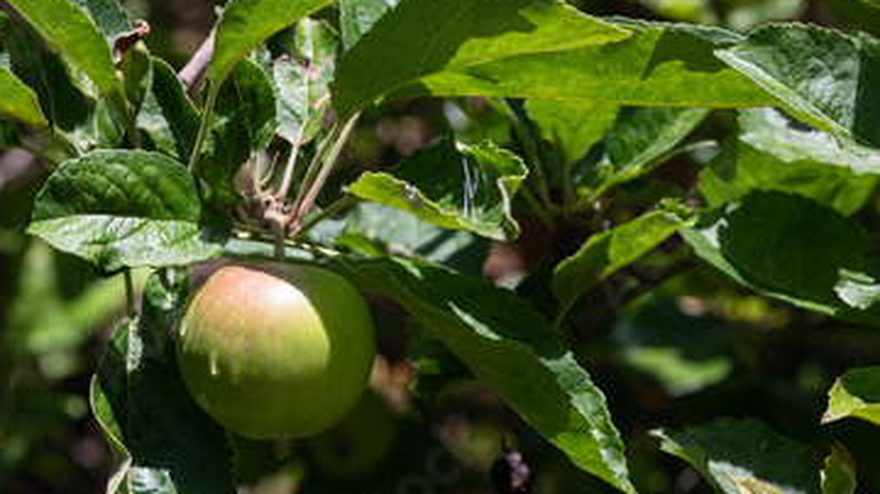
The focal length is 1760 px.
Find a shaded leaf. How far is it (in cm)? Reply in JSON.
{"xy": [609, 74], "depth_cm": 42.9}
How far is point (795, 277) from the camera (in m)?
0.472
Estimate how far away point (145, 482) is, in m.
0.440
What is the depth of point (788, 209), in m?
0.480
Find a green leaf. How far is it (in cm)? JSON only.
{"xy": [160, 487], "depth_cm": 44.1}
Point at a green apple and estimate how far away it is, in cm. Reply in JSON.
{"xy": [277, 348], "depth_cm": 42.5}
